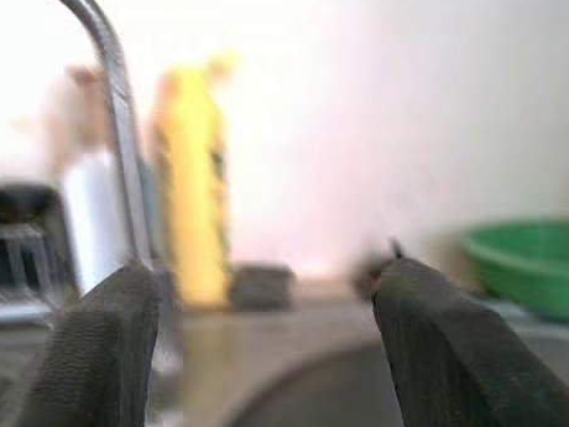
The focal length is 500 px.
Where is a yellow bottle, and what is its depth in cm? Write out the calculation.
Pixel: (192, 183)
Opposite edges: (187, 305), (194, 63)
Apparent span = √((194 − 187)² + (305 − 63)²) = 242 px
Actual span ≈ 19.2 cm
Depth = focal length × actual span ÷ apparent span = 500 × 19.2 ÷ 242 = 39.7 cm
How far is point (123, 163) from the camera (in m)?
0.297
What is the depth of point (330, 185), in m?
0.436
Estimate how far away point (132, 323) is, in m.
0.075
